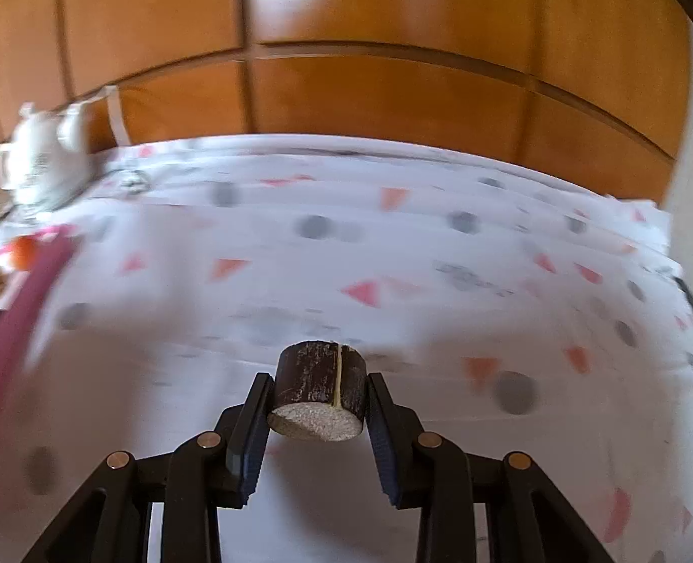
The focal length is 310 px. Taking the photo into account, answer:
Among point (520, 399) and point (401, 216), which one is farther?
point (401, 216)

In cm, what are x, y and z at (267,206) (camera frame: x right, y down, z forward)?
(-7.3, -7.2, 27.9)

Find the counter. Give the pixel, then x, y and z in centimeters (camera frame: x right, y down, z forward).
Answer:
(425, 300), at (5.5, 1.2, 20.9)

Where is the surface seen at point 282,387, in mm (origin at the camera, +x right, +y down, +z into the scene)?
(-21, 36, 99)

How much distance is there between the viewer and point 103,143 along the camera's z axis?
38.7 cm

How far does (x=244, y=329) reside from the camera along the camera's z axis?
7.02 inches

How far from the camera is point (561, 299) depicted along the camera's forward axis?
8.62 inches

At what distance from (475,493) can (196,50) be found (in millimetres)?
509

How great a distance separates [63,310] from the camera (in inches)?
6.50

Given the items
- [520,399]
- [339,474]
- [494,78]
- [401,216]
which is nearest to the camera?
[339,474]

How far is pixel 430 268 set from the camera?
23.4 cm

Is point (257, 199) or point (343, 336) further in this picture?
point (257, 199)

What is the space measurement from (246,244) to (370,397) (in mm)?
178

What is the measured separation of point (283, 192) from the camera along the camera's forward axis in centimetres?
27.5

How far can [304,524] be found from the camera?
3.94 inches

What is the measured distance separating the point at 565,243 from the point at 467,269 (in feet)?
0.455

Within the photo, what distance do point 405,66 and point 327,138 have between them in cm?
14.4

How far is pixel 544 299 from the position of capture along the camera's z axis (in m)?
0.218
